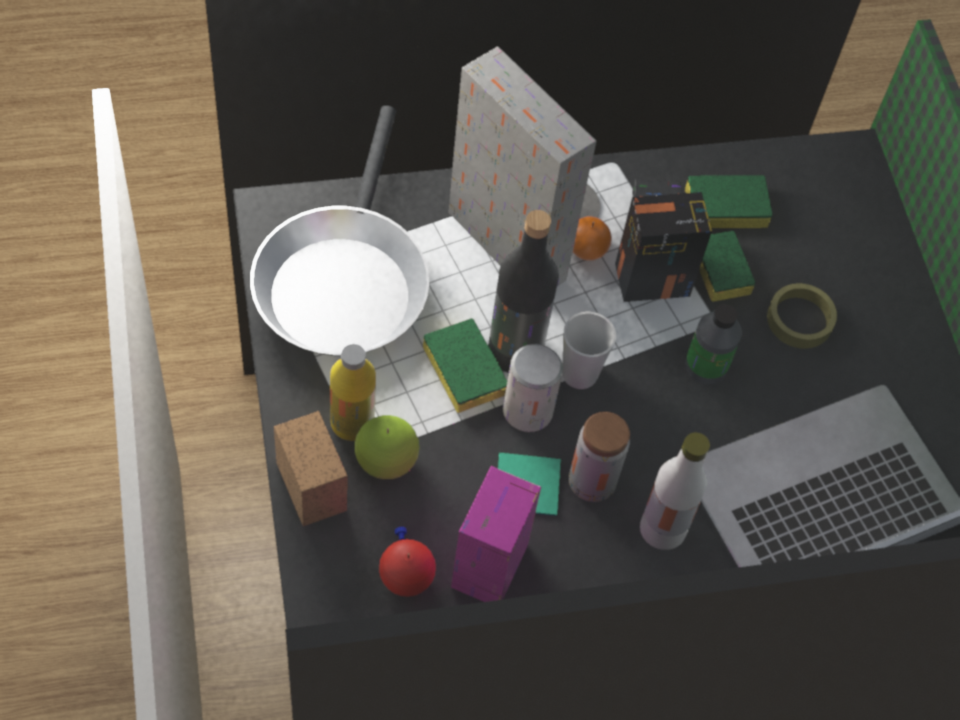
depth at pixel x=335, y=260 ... 7.4 ft.
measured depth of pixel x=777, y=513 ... 6.8 ft.
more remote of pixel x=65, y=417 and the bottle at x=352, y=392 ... Pixel x=65, y=417.
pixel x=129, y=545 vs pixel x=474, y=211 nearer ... Pixel x=129, y=545.
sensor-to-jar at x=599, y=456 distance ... 6.5 ft.
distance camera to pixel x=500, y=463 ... 6.9 ft.
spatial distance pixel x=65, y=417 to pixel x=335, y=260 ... 3.4 ft.
